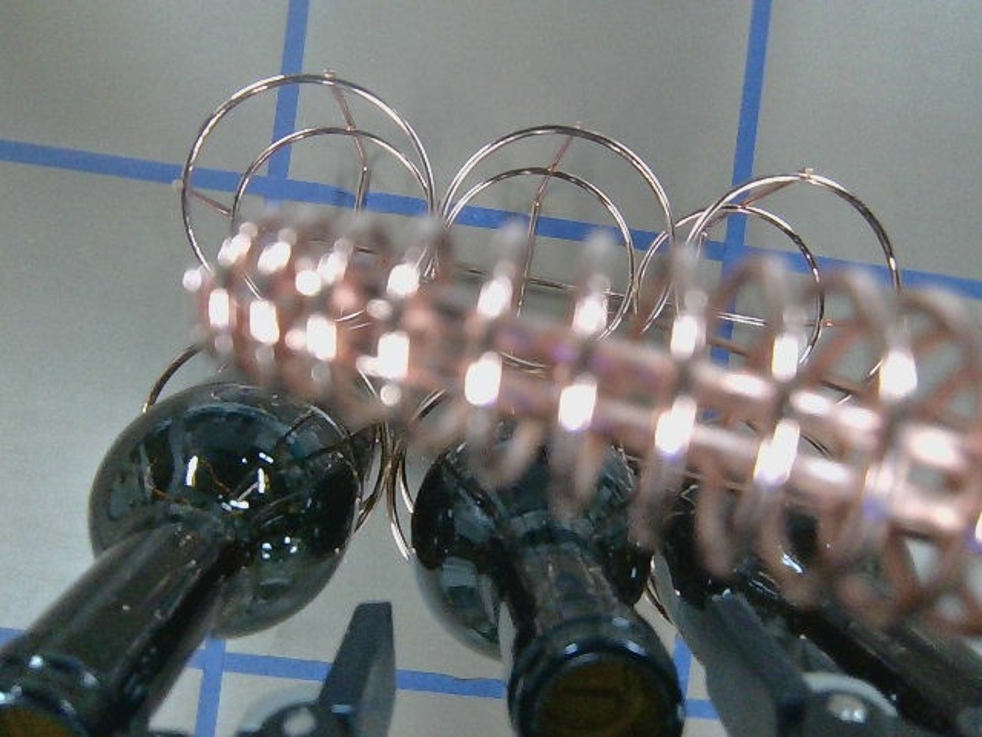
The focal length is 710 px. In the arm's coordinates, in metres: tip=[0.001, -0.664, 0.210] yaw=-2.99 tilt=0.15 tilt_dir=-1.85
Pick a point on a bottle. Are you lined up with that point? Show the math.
Bottle: pixel (533, 587)
Spot straight below the gripper: (548, 630)
Gap right in the picture ≈ -0.004 m
Gap up in the picture ≈ 0.013 m
Picture right, in the arm's axes = (cos(yaw), sin(yaw)) = (cos(-2.99), sin(-2.99)) = (-0.989, -0.151)
Picture up, in the arm's axes = (-sin(yaw), cos(yaw)) = (0.151, -0.989)
Move = gap right × picture right + gap up × picture up = -0.004 × (-0.989, -0.151) + 0.013 × (0.151, -0.989) = (0.006, -0.012) m
Goal = tip + move = (0.001, -0.664) + (0.006, -0.012) = (0.007, -0.676) m
Distance to move = √(0.006² + (-0.012)²) = 0.013 m
Lined up (within 0.02 m)? 0.013 < 0.02, so yes
